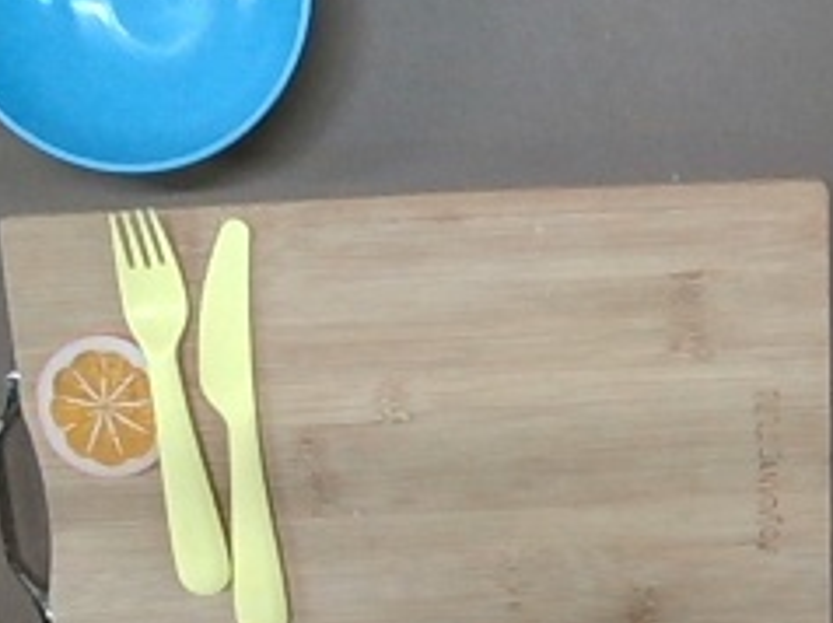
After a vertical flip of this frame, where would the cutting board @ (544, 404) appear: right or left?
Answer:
Right.
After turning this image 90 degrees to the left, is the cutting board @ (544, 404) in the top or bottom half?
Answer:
Top.
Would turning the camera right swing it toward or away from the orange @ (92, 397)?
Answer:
Away from.
